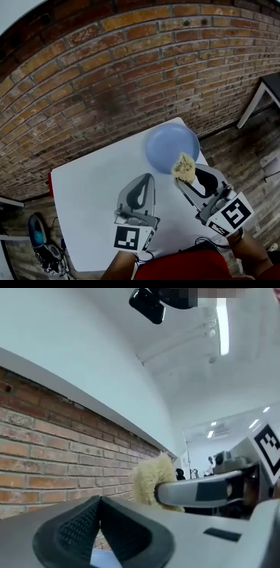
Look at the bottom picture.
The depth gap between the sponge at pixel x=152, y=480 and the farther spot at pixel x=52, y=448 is 25.9 centimetres.
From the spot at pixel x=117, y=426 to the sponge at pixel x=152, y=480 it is 82.9 centimetres.
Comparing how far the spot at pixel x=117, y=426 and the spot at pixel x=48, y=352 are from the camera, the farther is the spot at pixel x=117, y=426.
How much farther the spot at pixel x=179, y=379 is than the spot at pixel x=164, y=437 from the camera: 115.3 centimetres.
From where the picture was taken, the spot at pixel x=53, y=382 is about 38.1 centimetres away.
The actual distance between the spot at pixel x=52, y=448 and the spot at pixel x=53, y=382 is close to 29.4 centimetres.
